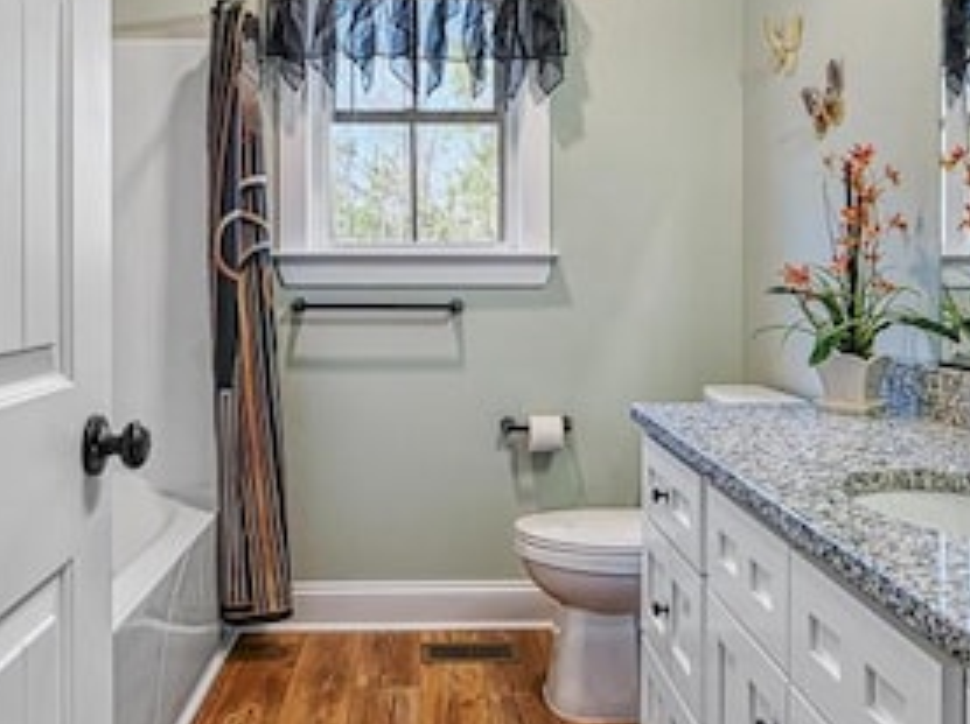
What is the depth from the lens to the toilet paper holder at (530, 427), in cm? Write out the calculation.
Opposite edges: (498, 427), (573, 427)
Real size across the line of sight ≈ 23.2 cm
Size in pixels = 573 − 498 = 75 px
Focal length ≈ 990 px
Depth = focal length × real size ÷ size in pixels = 990 × 23.2 ÷ 75 = 306.2 cm
